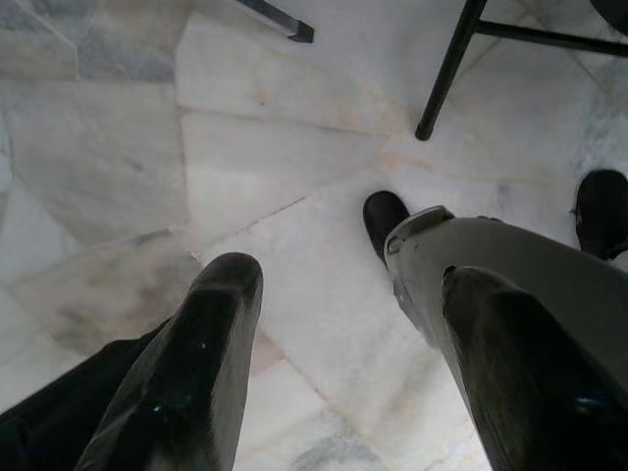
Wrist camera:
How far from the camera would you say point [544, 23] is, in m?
0.598 meters.
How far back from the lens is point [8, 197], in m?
0.715 meters.
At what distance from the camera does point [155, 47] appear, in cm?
65.6 centimeters.
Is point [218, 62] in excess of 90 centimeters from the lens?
No.
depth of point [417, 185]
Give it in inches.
25.1 inches.
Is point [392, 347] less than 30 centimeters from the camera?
No.
